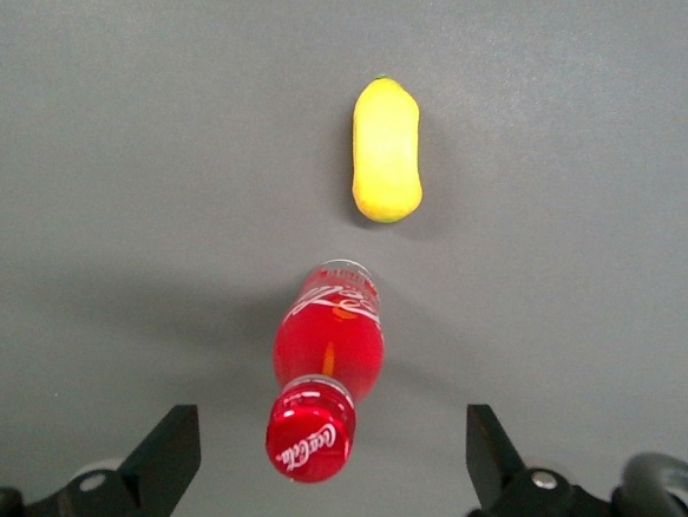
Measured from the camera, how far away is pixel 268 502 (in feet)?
1.136

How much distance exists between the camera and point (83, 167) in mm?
308

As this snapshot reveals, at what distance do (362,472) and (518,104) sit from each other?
28.5 centimetres

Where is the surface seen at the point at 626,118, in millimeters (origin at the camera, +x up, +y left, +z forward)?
(93, -188, 295)

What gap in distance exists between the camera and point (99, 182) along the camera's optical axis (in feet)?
1.014

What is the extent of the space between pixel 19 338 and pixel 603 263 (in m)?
0.417

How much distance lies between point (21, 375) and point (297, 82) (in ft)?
0.945

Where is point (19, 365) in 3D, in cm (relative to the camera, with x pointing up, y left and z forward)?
(-7.7, 23.4, 33.2)

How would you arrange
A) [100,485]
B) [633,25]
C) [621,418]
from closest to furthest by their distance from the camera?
[100,485], [633,25], [621,418]

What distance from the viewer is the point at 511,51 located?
0.290 metres

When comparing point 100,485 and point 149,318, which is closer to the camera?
point 100,485

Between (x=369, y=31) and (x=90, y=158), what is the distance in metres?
0.203

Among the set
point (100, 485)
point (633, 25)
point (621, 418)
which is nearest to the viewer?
point (100, 485)

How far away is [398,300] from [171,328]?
16.2 centimetres

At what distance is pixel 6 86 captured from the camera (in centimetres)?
30.0

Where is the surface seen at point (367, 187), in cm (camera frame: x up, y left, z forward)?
(4.1, -1.4, 26.0)

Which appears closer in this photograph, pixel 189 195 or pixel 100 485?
pixel 100 485

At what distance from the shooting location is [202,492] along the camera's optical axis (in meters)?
0.346

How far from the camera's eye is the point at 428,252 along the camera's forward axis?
1.024 ft

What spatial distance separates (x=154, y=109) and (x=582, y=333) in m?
0.333

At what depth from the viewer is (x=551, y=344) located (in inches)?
12.63

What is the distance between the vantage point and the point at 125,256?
0.317 m
